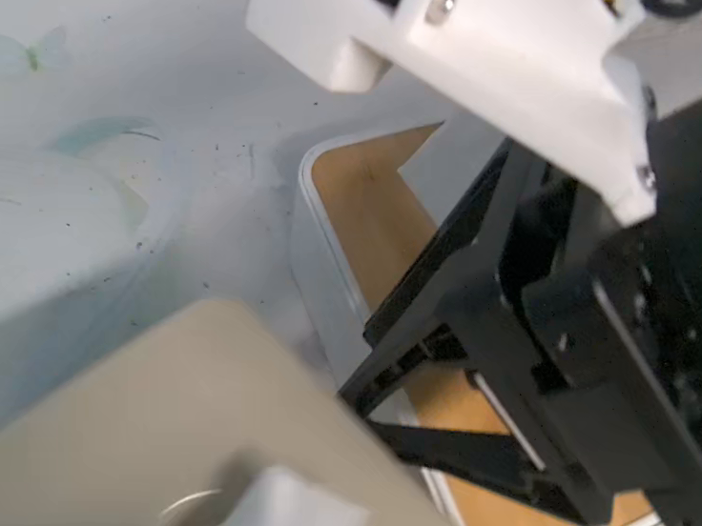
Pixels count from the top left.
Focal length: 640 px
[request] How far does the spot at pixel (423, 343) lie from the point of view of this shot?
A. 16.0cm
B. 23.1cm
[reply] A
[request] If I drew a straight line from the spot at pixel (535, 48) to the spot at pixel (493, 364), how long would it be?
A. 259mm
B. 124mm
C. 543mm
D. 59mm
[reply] D
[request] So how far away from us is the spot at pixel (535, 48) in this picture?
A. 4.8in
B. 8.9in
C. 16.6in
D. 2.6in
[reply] A
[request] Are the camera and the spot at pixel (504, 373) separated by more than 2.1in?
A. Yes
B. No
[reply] A
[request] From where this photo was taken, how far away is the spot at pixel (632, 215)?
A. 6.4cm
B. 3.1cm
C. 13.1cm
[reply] C
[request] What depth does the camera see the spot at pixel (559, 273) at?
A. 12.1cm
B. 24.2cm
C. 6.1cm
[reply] A
